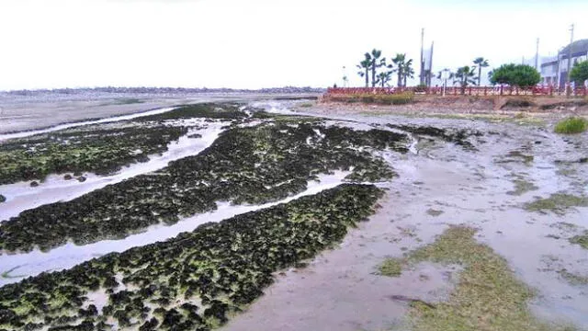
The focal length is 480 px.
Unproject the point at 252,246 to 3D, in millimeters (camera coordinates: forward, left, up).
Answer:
(12180, 1053, -2048)

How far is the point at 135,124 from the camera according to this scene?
40625 mm

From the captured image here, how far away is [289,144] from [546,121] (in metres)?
24.5

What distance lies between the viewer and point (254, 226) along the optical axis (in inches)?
538

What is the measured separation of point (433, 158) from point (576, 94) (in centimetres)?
3260

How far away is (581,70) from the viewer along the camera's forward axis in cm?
5862

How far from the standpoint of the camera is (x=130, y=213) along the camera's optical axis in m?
15.0

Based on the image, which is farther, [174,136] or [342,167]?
[174,136]

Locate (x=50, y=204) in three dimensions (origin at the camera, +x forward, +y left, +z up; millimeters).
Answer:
(15812, 7977, -1277)

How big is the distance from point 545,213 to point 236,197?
1013 cm

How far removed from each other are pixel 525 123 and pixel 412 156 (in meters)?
18.7

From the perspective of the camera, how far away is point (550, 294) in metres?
9.43

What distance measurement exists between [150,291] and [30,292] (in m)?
2.40

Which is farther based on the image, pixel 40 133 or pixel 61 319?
pixel 40 133

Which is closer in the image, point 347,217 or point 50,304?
point 50,304

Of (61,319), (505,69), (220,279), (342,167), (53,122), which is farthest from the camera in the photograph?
(505,69)

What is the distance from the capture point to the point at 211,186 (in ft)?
60.4

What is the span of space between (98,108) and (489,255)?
6420 centimetres

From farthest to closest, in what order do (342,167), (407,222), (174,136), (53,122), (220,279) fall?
1. (53,122)
2. (174,136)
3. (342,167)
4. (407,222)
5. (220,279)

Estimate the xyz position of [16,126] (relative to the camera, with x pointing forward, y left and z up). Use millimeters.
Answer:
(42375, 24276, 3422)

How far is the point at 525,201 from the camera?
16484mm

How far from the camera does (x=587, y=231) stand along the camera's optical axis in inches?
520

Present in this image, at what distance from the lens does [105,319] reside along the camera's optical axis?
8.70 metres
